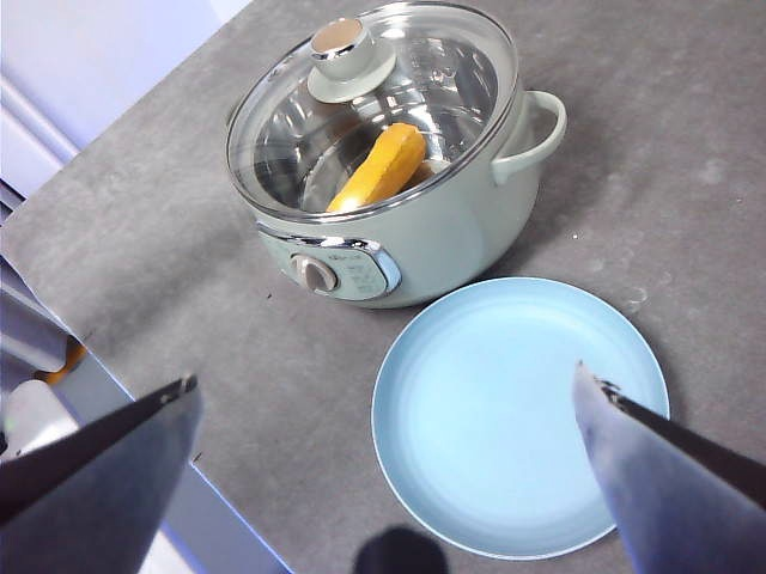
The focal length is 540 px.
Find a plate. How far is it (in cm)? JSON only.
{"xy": [521, 413], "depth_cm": 38.3}
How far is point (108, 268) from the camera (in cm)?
62.2
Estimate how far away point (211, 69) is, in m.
0.81
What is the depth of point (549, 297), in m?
0.41
